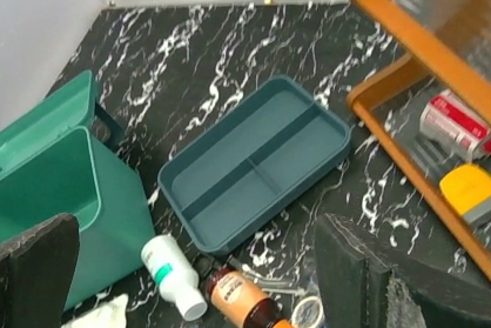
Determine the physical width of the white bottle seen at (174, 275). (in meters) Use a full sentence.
The estimated width of the white bottle seen at (174, 275) is 0.042 m.

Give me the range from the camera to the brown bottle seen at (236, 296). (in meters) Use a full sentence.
The camera is separated from the brown bottle seen at (236, 296) by 0.455 m.

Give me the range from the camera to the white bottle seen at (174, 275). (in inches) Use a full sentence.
The white bottle seen at (174, 275) has a depth from the camera of 19.8 in.

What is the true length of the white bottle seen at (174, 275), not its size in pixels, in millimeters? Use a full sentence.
The true length of the white bottle seen at (174, 275), not its pixel size, is 103 mm.

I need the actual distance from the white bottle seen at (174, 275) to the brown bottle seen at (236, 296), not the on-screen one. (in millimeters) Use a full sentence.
The brown bottle seen at (236, 296) lies at a distance from the white bottle seen at (174, 275) of about 82 mm.

